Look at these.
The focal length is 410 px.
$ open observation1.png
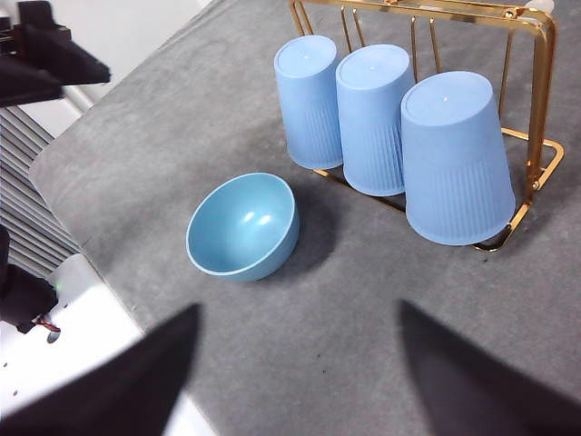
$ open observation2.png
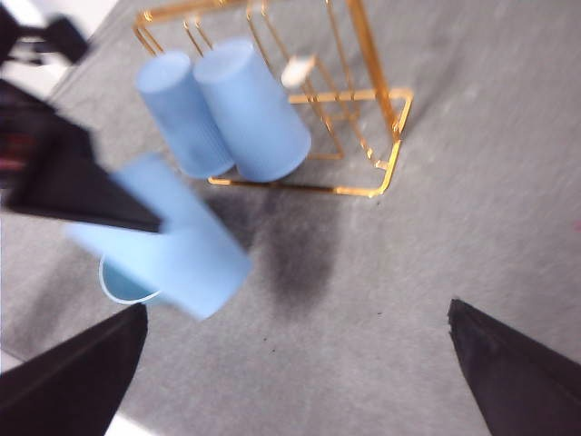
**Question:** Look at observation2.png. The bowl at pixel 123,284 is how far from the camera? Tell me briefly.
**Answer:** Approximately 417 mm.

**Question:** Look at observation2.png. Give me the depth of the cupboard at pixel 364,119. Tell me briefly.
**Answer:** Roughly 450 mm.

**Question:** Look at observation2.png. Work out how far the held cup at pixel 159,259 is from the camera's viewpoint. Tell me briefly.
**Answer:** 240 mm, roughly.

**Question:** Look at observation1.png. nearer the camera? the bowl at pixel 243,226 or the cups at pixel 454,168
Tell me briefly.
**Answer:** The cups is closer to the camera.

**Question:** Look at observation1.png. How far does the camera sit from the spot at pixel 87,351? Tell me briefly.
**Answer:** Somewhere near 458 mm.

